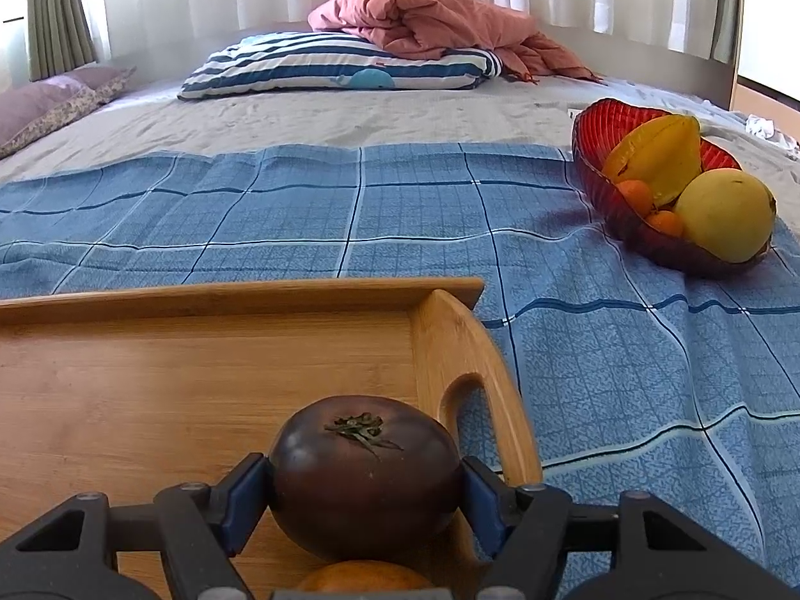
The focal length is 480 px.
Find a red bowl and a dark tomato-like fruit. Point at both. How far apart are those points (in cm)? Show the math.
Red bowl: pixel (605, 123), depth ≈ 38.0 cm
Dark tomato-like fruit: pixel (367, 475), depth ≈ 11.6 cm
Offset in the image plane ≈ 33.8 cm
Depth offset = 38.0 − 11.6 = 26.4 cm
Total distance = √(offset in the image plane² + depth offset²) = √(33.8² + 26.4²) = 42.9 cm
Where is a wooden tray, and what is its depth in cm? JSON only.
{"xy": [129, 394], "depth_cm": 22.7}
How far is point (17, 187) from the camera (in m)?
0.503
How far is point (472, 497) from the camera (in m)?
0.114
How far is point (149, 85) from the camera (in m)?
1.302
